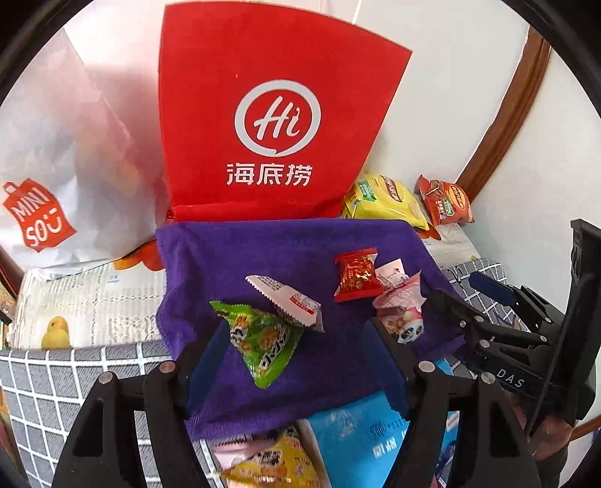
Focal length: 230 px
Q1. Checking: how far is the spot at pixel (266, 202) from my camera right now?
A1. 26.7 cm

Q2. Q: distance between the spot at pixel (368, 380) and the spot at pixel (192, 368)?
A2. 18.9 cm

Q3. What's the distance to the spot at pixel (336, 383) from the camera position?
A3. 19.7 cm

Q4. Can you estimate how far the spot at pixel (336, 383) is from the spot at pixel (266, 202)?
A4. 21.3 cm

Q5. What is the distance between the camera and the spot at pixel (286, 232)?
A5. 27.7 cm

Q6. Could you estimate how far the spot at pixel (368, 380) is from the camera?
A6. 20.2 cm

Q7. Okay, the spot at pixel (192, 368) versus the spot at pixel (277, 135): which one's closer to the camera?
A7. the spot at pixel (192, 368)

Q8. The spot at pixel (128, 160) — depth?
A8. 17.8 cm

